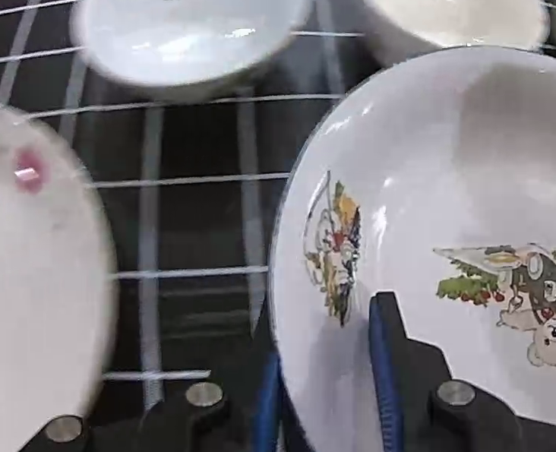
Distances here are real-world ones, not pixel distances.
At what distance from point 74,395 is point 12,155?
109 mm

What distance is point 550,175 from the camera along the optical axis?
0.151 metres

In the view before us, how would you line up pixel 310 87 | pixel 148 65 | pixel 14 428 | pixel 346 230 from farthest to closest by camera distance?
pixel 310 87, pixel 148 65, pixel 14 428, pixel 346 230

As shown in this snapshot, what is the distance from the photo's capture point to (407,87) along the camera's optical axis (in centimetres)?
13.3

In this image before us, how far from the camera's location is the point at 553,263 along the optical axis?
0.456 ft

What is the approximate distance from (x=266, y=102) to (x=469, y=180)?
0.130 meters

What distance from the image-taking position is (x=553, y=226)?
0.475 ft

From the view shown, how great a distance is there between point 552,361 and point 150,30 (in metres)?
0.239

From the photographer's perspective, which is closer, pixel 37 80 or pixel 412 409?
pixel 412 409

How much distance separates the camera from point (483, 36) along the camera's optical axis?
0.811ft

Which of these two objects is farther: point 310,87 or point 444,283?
point 310,87

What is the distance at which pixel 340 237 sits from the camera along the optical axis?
4.87 inches

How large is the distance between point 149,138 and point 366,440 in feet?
0.608

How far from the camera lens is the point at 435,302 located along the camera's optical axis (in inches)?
5.17

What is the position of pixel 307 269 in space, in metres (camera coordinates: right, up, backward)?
(0.007, -0.010, -0.109)

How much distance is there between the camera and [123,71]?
0.616 ft

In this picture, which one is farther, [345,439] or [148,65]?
[148,65]

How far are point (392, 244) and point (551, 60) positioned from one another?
0.094 meters

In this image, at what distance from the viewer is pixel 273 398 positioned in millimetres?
85

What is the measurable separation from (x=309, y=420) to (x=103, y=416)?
134 millimetres

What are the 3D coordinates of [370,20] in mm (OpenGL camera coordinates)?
(44, 101, -211)

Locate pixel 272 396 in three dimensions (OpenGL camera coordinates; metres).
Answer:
(-0.002, -0.033, -0.086)

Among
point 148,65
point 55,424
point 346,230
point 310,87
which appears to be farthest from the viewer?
point 310,87
